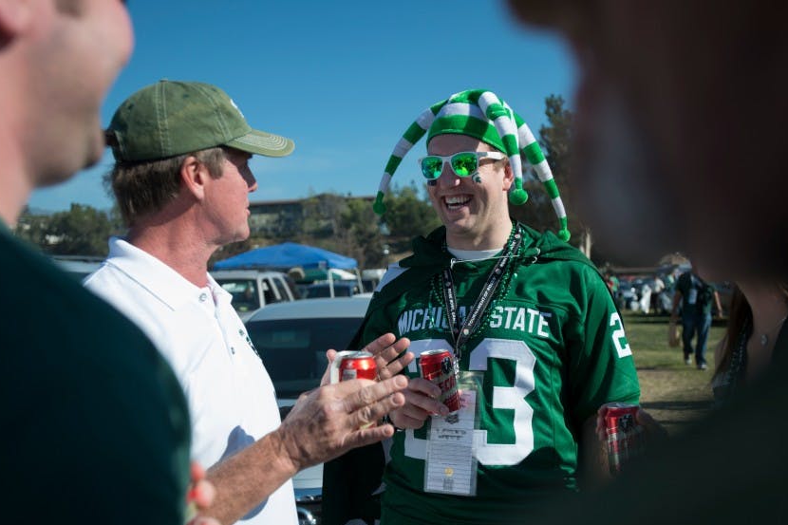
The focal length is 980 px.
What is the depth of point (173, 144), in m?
1.59
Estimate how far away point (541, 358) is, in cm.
180.0
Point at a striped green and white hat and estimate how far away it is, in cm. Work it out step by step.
Position in the image: (482, 128)
Edge pixels: (414, 122), (547, 162)
Apparent size = √((547 − 414)² + (162 − 122)²) = 139 px
Real size ≈ 28.4 cm
Depth = focal length × real size ÷ apparent size = 980 × 28.4 ÷ 139 = 200.2 cm
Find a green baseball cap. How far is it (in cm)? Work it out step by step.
Position in the image: (185, 124)
Edge pixels: (111, 119), (293, 143)
Apparent size = √((293 − 111)² + (143 − 119)²) = 184 px
Real size ≈ 30.3 cm
Depth = focal length × real size ÷ apparent size = 980 × 30.3 ÷ 184 = 161.4 cm
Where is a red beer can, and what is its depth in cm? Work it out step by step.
Position in the image: (623, 435)
Edge pixels: (617, 473), (623, 403)
Apparent size = √((623 − 617)² + (473 − 403)²) = 70 px
Real size ≈ 11.0 cm
Depth = focal length × real size ÷ apparent size = 980 × 11.0 ÷ 70 = 154.0 cm
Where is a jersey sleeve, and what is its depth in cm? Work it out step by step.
Position in the image: (599, 352)
Edge pixels: (593, 271), (597, 409)
Apparent size = √((597 − 593)² + (409 − 271)²) = 138 px
Real size ≈ 25.8 cm
Depth = focal length × real size ÷ apparent size = 980 × 25.8 ÷ 138 = 183.2 cm
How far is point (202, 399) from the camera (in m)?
1.45
